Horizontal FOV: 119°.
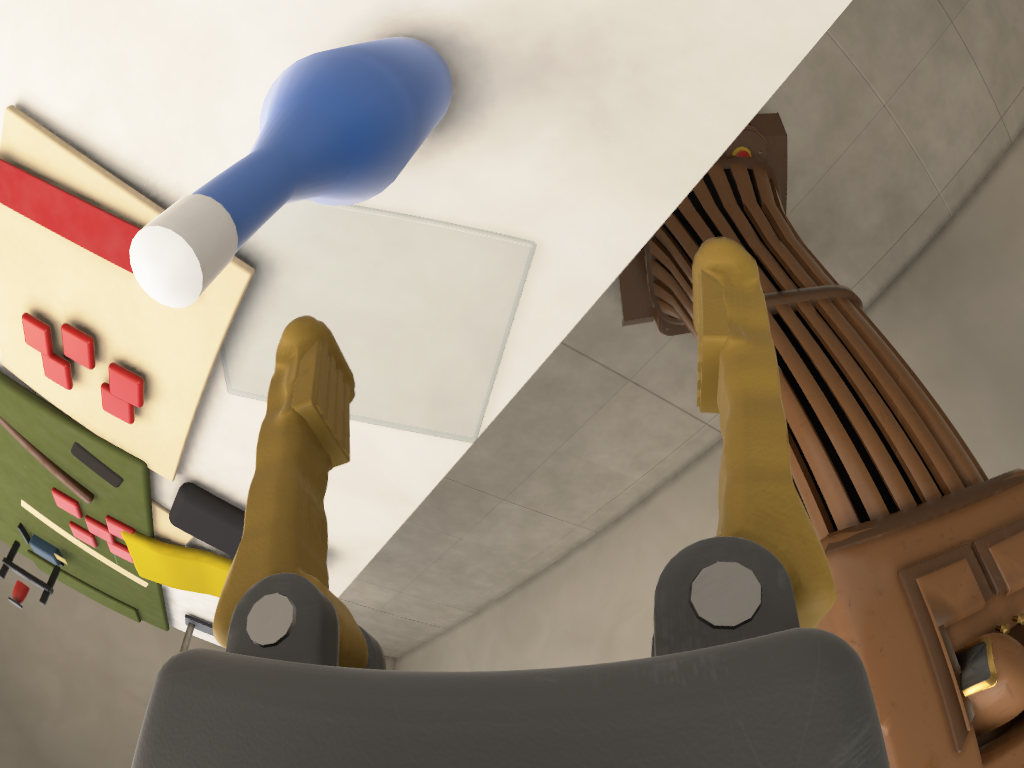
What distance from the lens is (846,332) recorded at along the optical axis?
1.922 ft

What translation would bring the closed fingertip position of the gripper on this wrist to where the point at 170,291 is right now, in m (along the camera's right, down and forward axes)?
(-0.110, -0.011, -0.004)

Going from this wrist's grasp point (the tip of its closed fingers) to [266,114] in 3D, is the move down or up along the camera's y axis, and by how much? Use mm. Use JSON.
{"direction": "up", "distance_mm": 134}

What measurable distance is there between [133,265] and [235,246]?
0.039 meters

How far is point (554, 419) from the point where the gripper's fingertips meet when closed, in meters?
1.611

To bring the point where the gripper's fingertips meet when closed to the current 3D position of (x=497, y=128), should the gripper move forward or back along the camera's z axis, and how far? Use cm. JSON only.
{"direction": "forward", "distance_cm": 29.0}

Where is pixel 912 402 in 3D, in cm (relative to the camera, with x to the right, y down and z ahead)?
(50.1, 2.3, 47.4)

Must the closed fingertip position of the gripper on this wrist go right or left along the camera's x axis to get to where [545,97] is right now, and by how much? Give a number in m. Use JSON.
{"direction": "right", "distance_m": 0.032}

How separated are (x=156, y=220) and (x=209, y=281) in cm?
2.9

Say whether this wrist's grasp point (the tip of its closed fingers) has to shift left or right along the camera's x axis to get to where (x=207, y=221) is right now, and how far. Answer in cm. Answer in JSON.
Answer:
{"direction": "left", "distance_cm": 10.1}

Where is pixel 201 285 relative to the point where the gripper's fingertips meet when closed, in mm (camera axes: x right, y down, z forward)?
(-100, -13, 2)

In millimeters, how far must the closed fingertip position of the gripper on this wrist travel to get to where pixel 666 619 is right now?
97

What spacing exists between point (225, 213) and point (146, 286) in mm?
38

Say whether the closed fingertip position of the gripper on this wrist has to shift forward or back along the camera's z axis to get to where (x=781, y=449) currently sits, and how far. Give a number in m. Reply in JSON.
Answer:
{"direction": "back", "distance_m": 0.065}

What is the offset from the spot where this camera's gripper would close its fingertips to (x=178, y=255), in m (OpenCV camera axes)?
(-0.103, -0.021, -0.009)

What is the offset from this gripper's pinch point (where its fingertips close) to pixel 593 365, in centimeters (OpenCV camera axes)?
(26.3, -4.1, 143.3)

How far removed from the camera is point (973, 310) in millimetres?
987

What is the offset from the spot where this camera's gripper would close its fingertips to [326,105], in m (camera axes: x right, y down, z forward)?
(-0.095, -0.124, 0.079)

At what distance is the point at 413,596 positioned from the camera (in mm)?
2765

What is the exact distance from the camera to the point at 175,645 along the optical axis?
2713 mm
